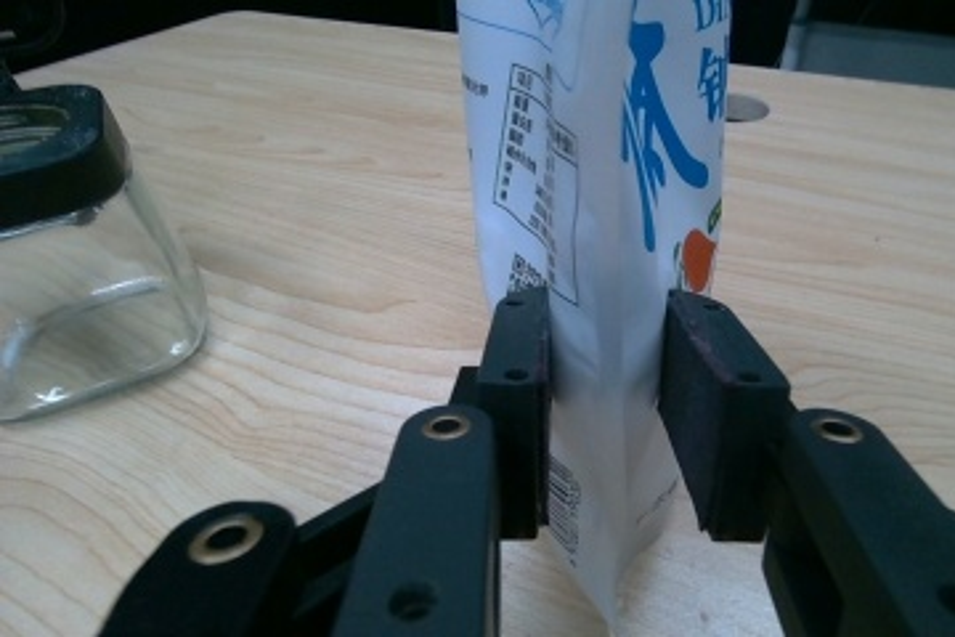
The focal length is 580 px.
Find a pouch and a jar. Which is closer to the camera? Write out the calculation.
Pouch: at (603, 200), depth ≈ 8.4 cm
Jar: at (80, 266), depth ≈ 17.2 cm
Depths: 8.4 < 17.2
Answer: pouch
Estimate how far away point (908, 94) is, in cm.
38.0
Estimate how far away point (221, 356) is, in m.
0.21
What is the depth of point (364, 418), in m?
0.19
